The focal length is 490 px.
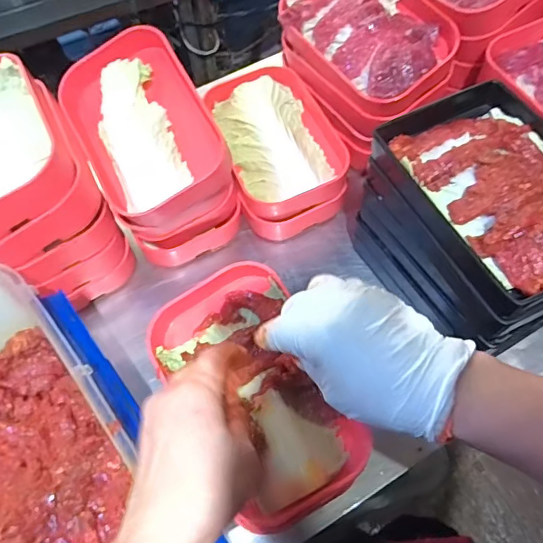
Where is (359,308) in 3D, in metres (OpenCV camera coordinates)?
(0.051, 0.021, 0.282)

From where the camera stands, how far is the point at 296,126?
1.867 feet

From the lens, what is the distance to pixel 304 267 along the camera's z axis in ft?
1.798

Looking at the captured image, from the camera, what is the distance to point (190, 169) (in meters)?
0.467

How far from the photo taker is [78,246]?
0.459m

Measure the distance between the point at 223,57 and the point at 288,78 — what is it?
100.8 centimetres

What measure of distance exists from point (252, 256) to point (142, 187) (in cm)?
15.1

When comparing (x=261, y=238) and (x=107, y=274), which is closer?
(x=107, y=274)

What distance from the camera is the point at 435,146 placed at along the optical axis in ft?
1.350

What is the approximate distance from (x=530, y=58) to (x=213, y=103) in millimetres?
347

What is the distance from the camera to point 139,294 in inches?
21.47

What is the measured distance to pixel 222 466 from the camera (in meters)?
0.251

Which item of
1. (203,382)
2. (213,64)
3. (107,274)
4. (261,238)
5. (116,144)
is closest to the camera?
(203,382)

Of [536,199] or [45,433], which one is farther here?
[45,433]

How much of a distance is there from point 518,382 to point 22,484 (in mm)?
394

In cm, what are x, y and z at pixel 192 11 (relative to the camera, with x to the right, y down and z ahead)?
(-19.2, -63.0, 121.1)

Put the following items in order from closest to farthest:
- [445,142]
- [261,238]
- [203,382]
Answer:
1. [203,382]
2. [445,142]
3. [261,238]

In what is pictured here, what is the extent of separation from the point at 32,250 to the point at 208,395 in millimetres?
246

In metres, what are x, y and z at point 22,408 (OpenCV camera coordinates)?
(-0.238, 0.132, 0.461)

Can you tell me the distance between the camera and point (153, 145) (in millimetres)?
458

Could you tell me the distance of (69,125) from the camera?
1.563 feet

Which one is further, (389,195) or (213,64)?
(213,64)

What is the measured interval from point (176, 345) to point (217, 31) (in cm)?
109.8
